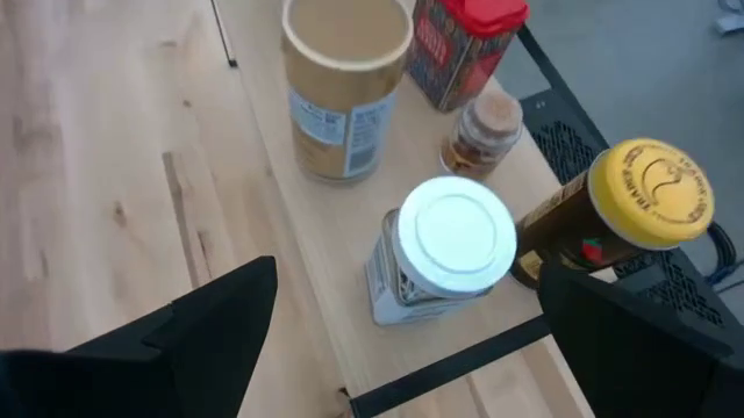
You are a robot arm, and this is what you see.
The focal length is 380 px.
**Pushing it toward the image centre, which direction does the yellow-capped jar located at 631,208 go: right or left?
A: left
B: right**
A

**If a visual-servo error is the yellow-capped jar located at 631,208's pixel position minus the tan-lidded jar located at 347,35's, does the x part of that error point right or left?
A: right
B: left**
A

